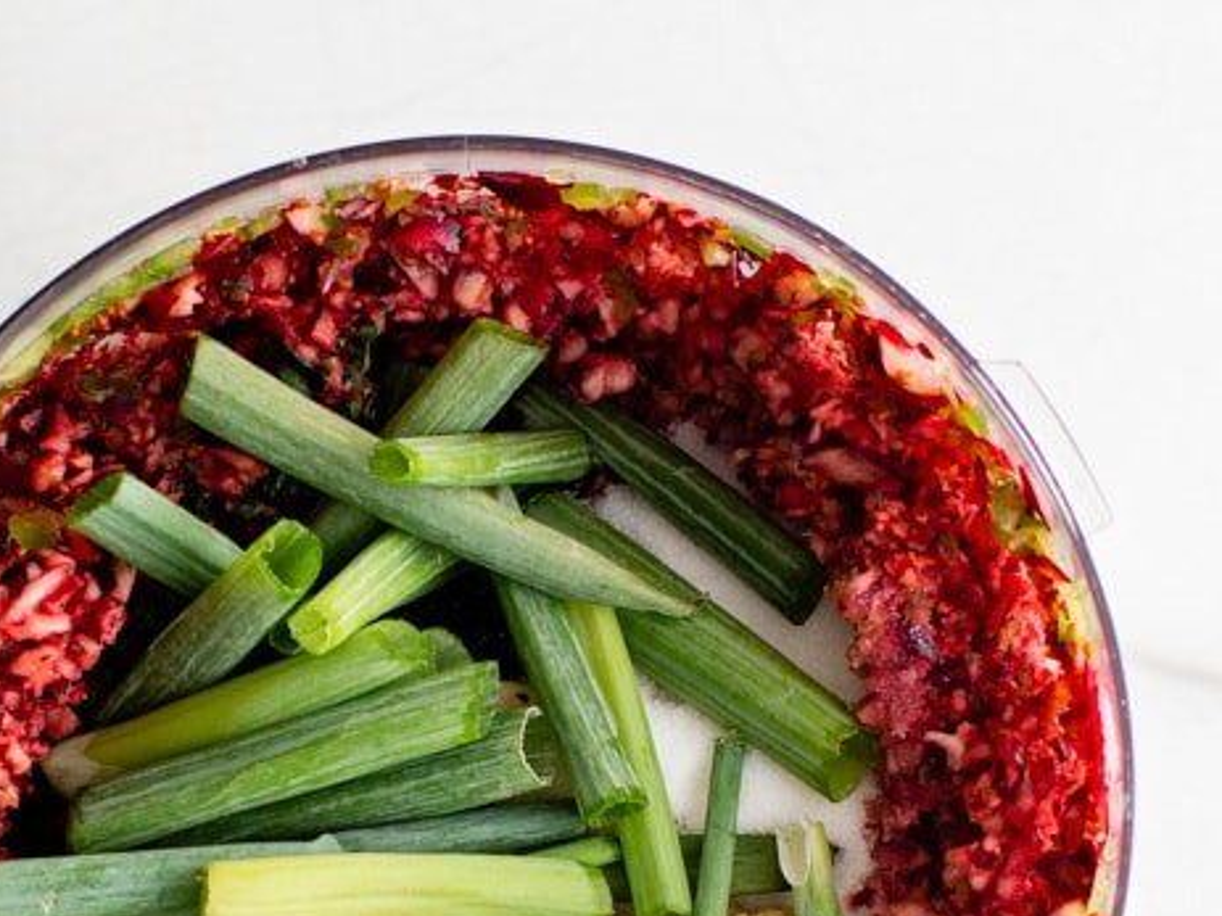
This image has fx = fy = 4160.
[request] Give me the range from the camera to the red cranberry mixture at [911, 653]. Report lengths in cm. Leave out the unit.
[reply] 59.3
[request] Report the longest visible dimension of the green onion at [397, 505]. Report lengths in cm. Leave out the unit.
[reply] 7.6
[request] How far is the green onion at [397, 505] from me, looking through this camera in cm? Leave out the unit.
[reply] 58.2
[request] Estimate the real-world distance between the red cranberry mixture at [911, 653] and the green onion at [397, 505]. Report lengths in cm. Leave out the unit.
[reply] 7.7
